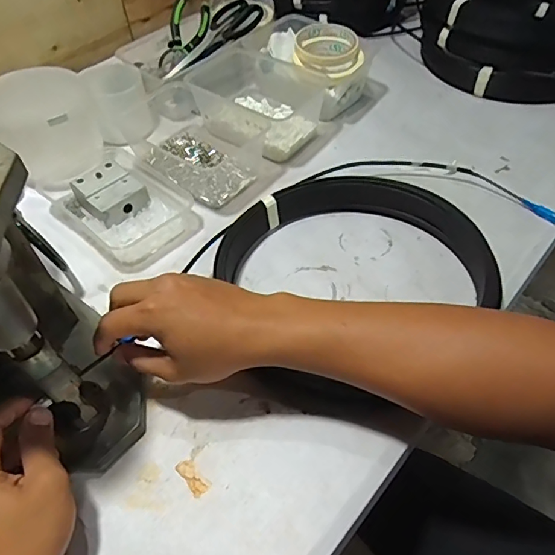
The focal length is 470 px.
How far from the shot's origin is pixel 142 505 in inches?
14.05

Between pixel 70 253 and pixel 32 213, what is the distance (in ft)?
0.29

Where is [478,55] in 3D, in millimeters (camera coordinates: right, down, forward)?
(285, -311, 693)

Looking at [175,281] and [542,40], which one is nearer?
[175,281]

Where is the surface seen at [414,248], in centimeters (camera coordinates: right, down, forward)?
(15.2, -3.1, 52.7)

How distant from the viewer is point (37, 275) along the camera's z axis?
1.338 ft

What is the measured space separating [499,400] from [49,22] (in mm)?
929

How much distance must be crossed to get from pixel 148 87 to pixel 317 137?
23.9 centimetres

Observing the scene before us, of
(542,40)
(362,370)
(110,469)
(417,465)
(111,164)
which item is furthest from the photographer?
(542,40)

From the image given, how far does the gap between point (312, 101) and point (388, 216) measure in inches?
8.59

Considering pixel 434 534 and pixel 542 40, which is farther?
pixel 542 40

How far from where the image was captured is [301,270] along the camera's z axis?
20.39 inches

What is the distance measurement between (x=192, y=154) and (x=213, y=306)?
345 millimetres

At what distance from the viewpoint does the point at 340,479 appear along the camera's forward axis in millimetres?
360

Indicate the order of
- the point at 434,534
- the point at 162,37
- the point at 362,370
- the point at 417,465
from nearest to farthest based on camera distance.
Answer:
the point at 362,370 → the point at 434,534 → the point at 417,465 → the point at 162,37

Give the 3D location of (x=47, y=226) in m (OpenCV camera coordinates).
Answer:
(-0.274, -0.058, 0.576)

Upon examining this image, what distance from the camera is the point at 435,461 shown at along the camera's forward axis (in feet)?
1.73

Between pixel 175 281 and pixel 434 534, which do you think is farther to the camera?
pixel 434 534

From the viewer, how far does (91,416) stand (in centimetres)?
37.2

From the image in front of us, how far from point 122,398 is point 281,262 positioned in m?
0.22

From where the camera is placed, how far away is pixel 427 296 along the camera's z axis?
481mm

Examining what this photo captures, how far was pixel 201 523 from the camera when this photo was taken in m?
0.34

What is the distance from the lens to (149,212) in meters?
0.58
